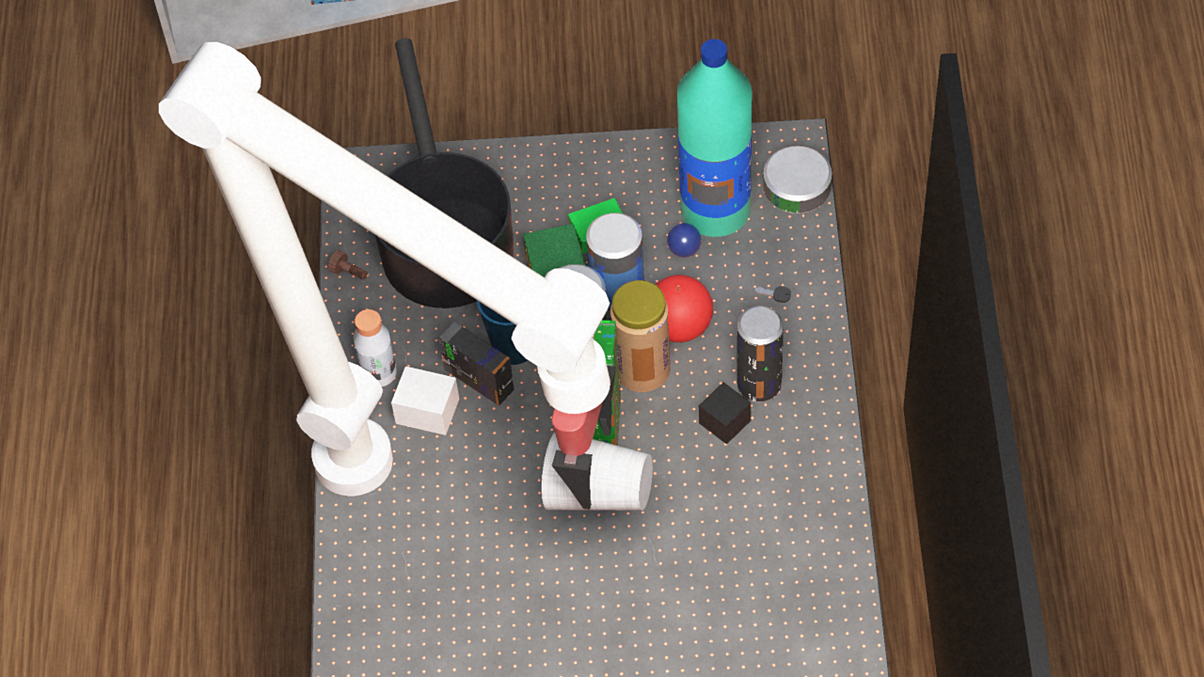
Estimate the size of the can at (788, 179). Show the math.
True size ≈ 8.4 cm
Opposite edges: (763, 179), (831, 179)
Apparent size = 831 - 763 = 68 px
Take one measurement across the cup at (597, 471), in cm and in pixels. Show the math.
True size ≈ 7.4 cm
Opposite edges: (591, 509), (602, 442)
Apparent size = √((602 - 591)² + (509 - 442)²) = 68 px
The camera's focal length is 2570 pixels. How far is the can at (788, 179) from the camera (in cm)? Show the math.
Depth = focal length · true size / apparent size = 2570 · 8.4 / 68 = 317.5 cm
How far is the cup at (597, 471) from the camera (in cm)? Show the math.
Depth = focal length · true size / apparent size = 2570 · 7.4 / 68 = 279.7 cm
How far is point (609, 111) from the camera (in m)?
4.248
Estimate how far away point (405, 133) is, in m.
4.242
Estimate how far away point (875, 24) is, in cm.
432.4
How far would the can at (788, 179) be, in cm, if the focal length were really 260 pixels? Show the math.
Depth = focal length · true size / apparent size = 260 · 8.4 / 68 = 32.1 cm
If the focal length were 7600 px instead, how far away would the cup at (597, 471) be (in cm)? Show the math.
Depth = focal length · true size / apparent size = 7600 · 7.4 / 68 = 827.1 cm
